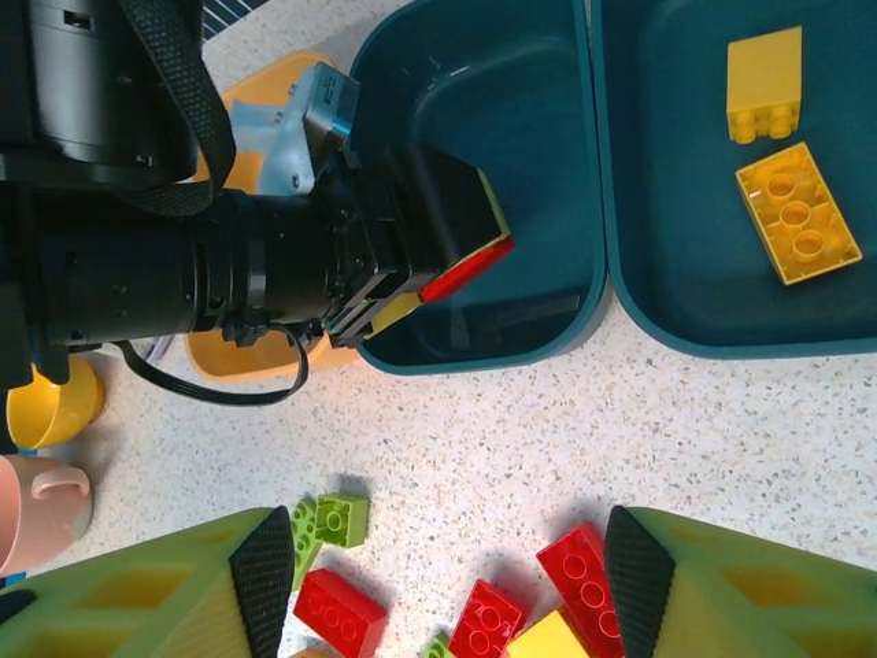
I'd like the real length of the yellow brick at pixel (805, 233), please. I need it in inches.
Approx. 2.5 in.
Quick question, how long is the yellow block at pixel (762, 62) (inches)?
Approx. 1.9 in.
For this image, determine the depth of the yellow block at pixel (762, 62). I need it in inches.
Approx. 10.4 in.
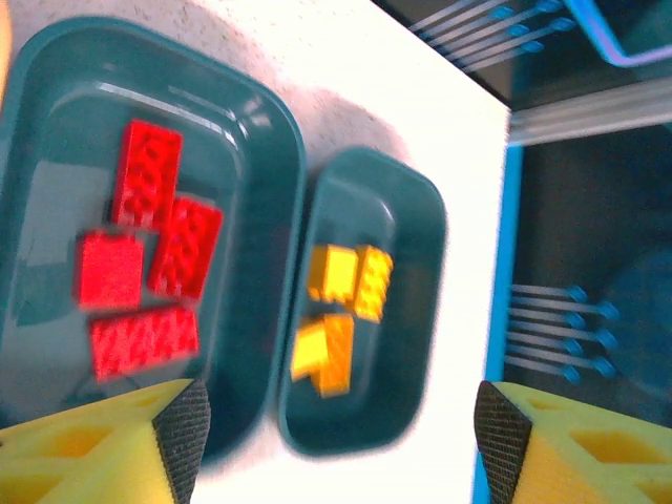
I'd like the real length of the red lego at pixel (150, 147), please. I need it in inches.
Approx. 2.6 in.
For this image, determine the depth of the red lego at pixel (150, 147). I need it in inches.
Approx. 10.1 in.
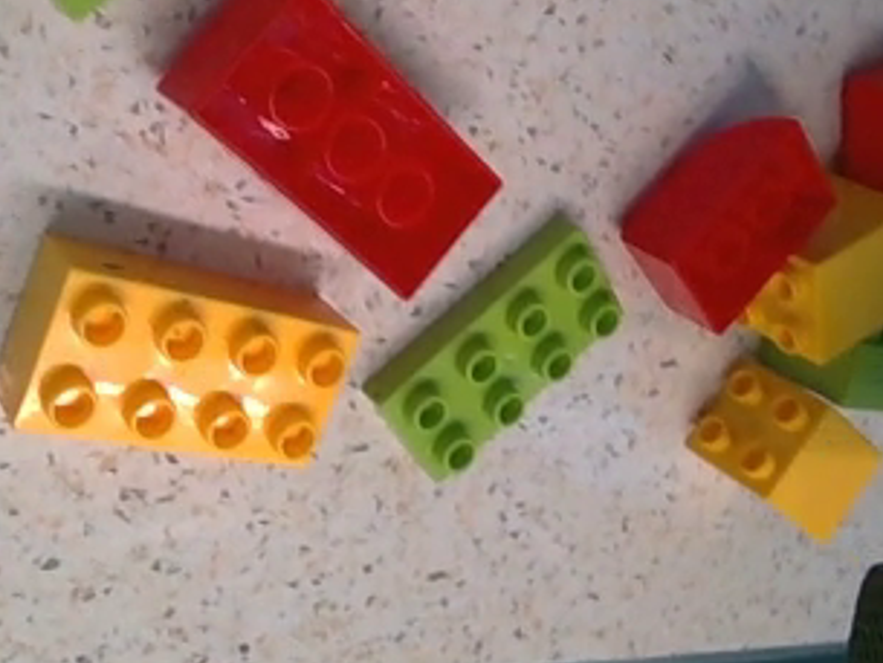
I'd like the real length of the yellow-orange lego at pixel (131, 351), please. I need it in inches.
Approx. 2.6 in.
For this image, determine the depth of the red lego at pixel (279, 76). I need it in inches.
Approx. 7.8 in.
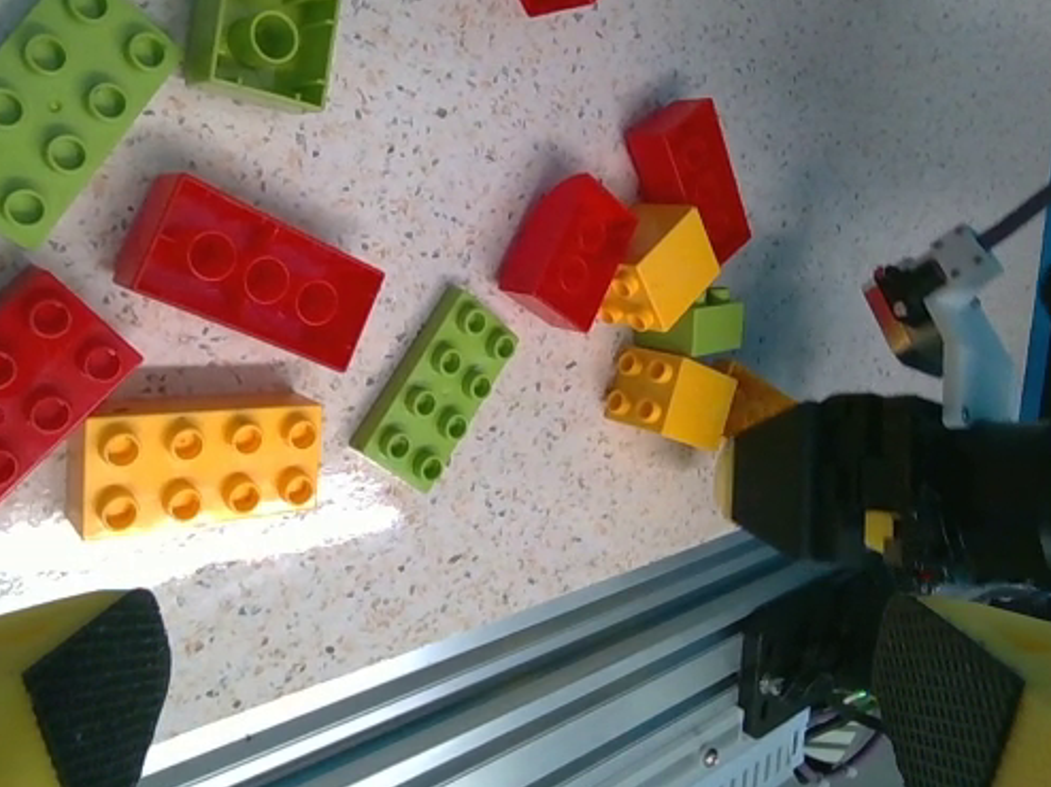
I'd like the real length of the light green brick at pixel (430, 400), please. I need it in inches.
Approx. 2.4 in.
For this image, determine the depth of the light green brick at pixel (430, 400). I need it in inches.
Approx. 10.7 in.
